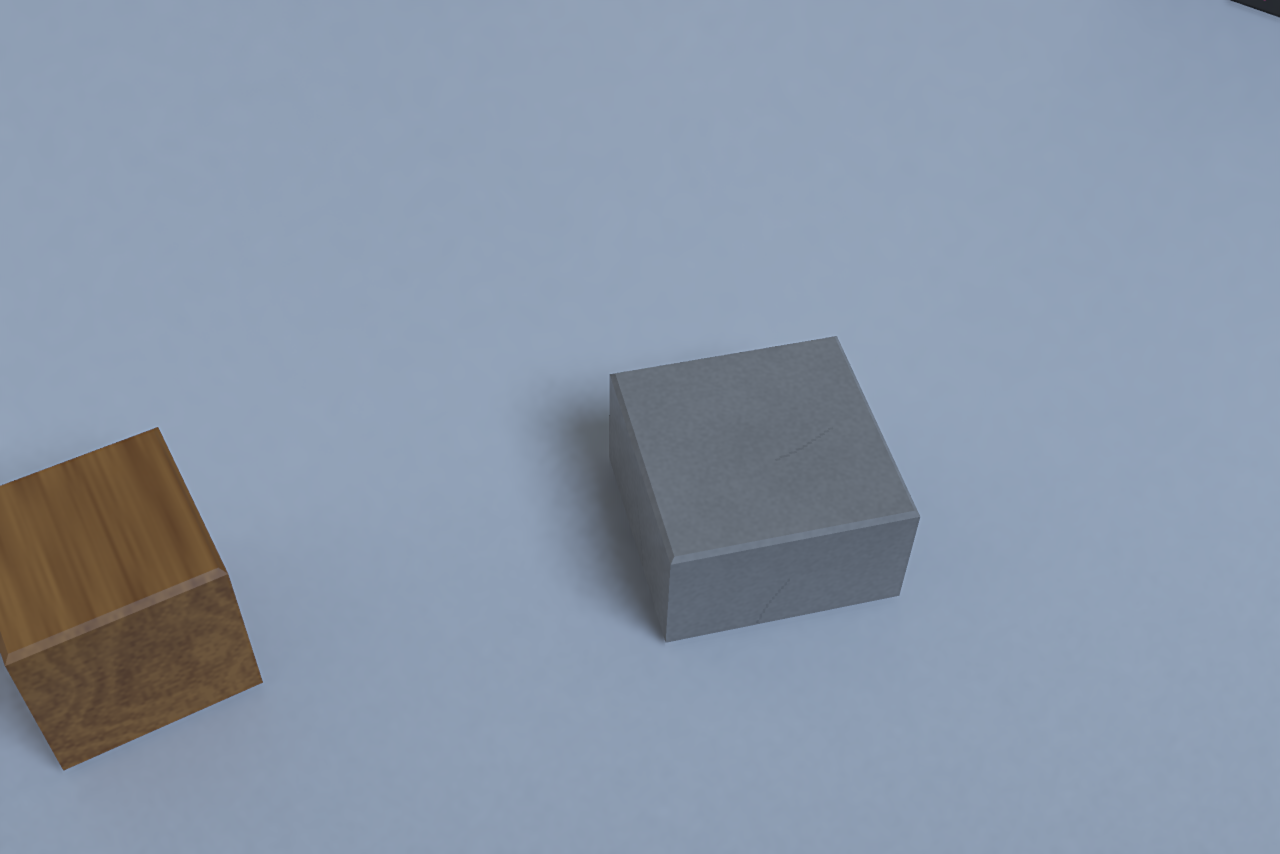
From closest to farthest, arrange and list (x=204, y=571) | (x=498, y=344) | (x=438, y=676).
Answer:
1. (x=204, y=571)
2. (x=438, y=676)
3. (x=498, y=344)

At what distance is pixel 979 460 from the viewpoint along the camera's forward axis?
0.227 meters

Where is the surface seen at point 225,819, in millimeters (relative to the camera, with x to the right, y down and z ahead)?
(-51, 48, 186)

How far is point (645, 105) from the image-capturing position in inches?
11.06

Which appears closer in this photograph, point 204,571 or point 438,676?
point 204,571

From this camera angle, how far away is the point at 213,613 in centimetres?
18.3

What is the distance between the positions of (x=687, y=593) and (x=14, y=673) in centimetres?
8.1

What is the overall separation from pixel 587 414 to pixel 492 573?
0.106ft

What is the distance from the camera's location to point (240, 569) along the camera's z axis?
8.30 inches

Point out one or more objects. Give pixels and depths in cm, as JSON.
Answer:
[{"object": "block", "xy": [758, 487], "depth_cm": 19.8}]

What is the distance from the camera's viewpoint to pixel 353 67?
0.287m

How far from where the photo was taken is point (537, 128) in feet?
0.905

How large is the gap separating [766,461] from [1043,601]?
0.148 ft

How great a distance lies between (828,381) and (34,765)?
0.115m

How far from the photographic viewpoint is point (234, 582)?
0.687 feet

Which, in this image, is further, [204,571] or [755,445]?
[755,445]

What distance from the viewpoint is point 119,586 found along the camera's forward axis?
17.7 cm

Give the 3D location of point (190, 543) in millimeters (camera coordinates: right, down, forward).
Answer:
(-54, 14, 181)
